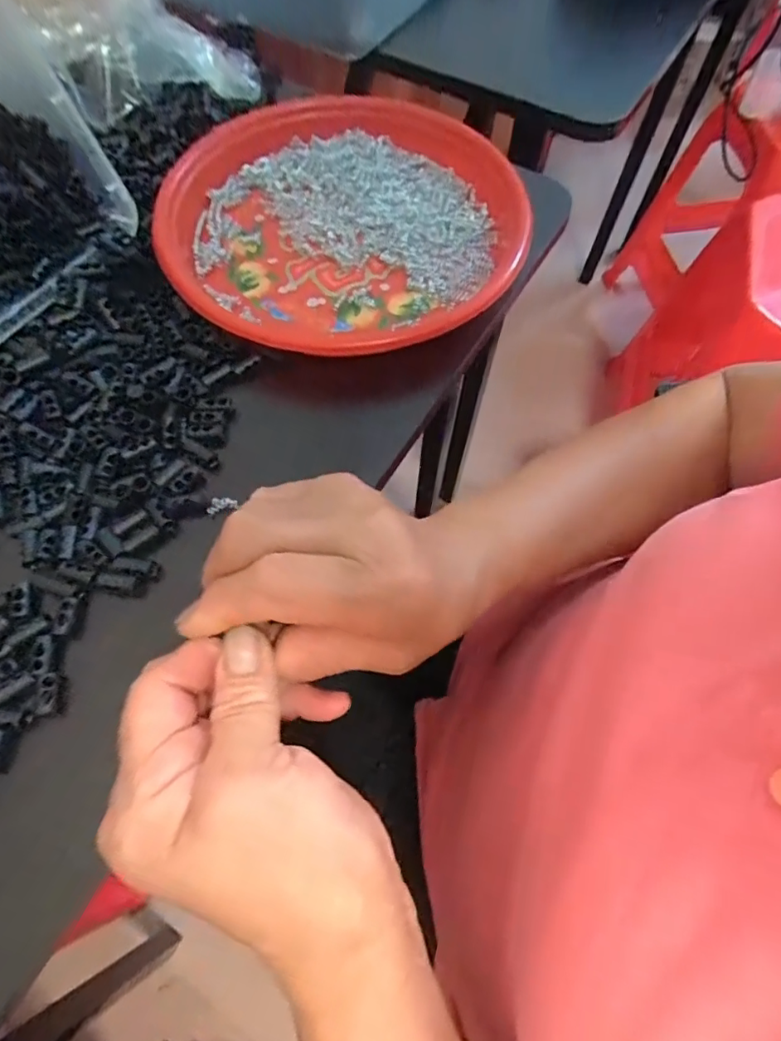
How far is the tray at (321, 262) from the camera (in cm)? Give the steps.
Endpoints: (152, 226), (533, 226)
Real size ≈ 25.4 cm
Apparent size = 533 - 152 = 381 px
Focal length ≈ 530 px
Depth = focal length * real size / apparent size = 530 * 25.4 / 381 = 35.3 cm
